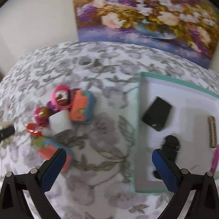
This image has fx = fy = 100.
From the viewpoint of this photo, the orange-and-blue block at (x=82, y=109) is 19.0 centimetres away.
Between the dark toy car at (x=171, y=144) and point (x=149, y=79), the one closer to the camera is the dark toy car at (x=171, y=144).
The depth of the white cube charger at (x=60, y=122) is 17.2 centimetres.
